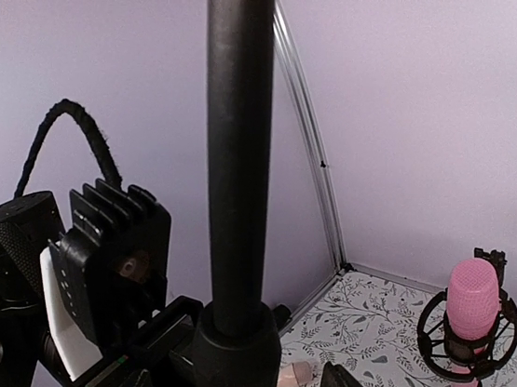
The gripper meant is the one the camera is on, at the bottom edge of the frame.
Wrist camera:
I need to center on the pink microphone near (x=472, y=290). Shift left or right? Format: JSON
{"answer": "right"}
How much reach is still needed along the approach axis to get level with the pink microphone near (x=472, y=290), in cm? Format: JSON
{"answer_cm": 7}
